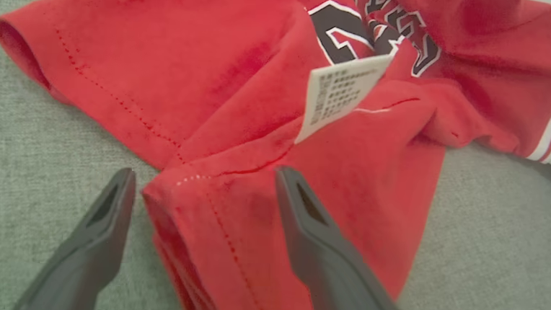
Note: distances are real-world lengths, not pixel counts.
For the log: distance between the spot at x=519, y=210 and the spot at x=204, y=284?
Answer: I'd say 221 millimetres.
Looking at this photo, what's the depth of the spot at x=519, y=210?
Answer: Looks like 241 millimetres.
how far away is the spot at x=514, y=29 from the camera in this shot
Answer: Roughly 260 millimetres.
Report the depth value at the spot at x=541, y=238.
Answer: Depth: 235 millimetres.
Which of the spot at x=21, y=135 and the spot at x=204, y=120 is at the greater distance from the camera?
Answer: The spot at x=204, y=120 is farther.
